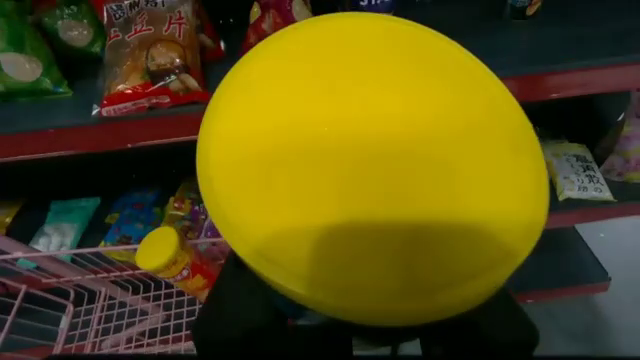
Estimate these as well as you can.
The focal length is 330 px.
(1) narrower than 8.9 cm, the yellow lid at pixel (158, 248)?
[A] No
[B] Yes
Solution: [B]
